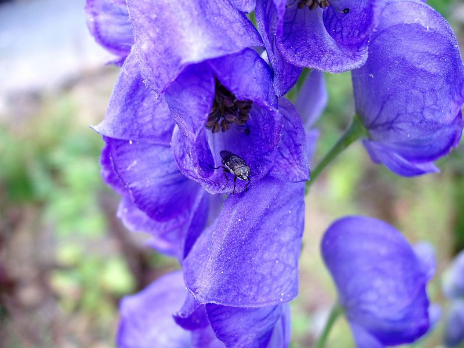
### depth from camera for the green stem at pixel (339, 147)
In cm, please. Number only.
12.2

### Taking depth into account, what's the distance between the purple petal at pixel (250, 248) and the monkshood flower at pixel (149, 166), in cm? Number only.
2.1

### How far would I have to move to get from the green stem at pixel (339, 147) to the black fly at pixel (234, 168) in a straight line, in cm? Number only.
3.0

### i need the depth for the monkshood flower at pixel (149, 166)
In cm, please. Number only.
11.1

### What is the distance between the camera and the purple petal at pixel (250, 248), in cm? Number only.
10.0

